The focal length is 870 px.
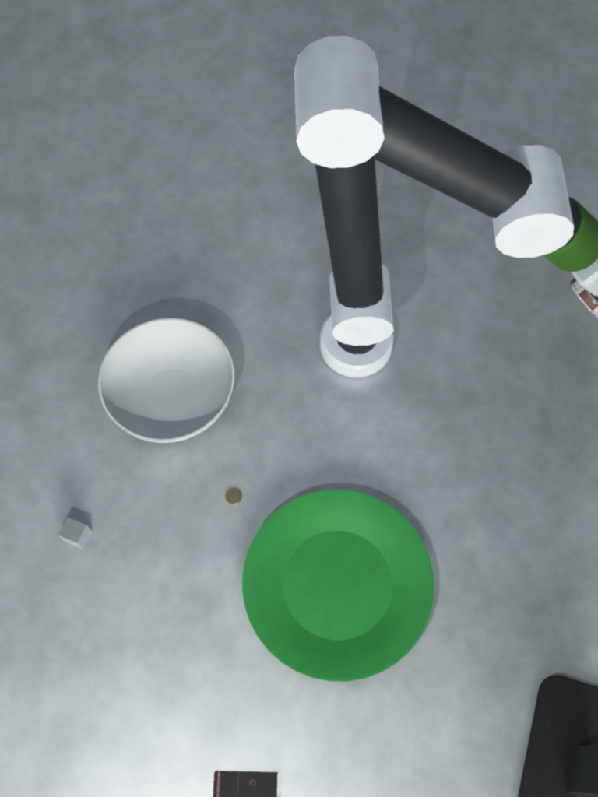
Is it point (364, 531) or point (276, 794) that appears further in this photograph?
point (364, 531)

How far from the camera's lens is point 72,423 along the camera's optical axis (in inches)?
51.19

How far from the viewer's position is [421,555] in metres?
1.20

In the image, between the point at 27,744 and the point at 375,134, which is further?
the point at 27,744

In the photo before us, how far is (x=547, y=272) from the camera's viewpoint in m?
1.40

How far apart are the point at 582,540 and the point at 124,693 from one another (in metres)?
0.66

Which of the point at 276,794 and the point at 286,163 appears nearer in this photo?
the point at 276,794

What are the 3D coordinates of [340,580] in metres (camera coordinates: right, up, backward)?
(0.058, -0.252, -1.199)

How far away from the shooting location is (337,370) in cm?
132.4

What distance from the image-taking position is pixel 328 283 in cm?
139.6

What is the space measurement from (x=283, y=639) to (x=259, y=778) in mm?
174

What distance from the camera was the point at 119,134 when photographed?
152.1cm

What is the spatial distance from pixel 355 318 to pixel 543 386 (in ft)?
1.12

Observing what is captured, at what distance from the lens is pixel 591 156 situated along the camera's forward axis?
1497 millimetres

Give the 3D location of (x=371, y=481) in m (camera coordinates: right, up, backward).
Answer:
(0.105, -0.121, -1.261)

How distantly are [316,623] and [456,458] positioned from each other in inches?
12.48

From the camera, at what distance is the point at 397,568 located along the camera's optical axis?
1.20m
